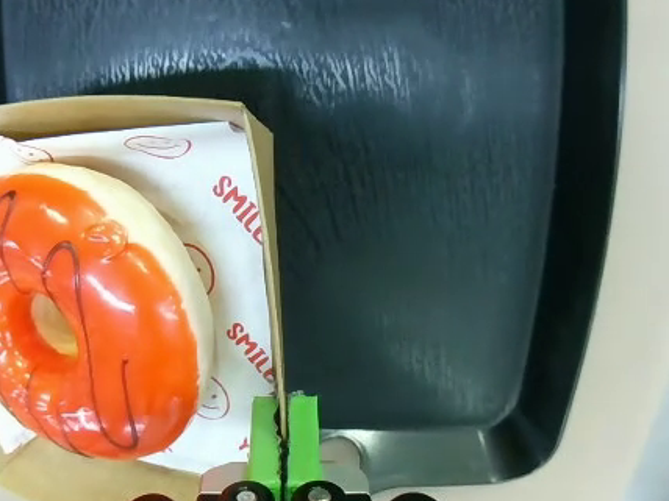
The extra depth of the spot at column 400, row 100 over the spot at column 208, row 228 is 9 centimeters.
From where the picture was taken, the spot at column 150, row 347 is about 13 centimeters away.
Of the spot at column 138, row 77 and the spot at column 163, row 284, the one sitting further away is the spot at column 138, row 77.
Between the spot at column 400, row 100 and the spot at column 150, row 347, the distance is 15 centimeters.
Measured in 3D, the distance from the spot at column 66, row 470 to the spot at column 163, row 284 is 11 centimeters.
The Euclidean distance from the spot at column 208, row 228 to the spot at column 293, row 437 measures 6 centimeters.
Of the spot at column 66, row 470 and the spot at column 293, row 437, the shallower in depth is the spot at column 293, row 437.
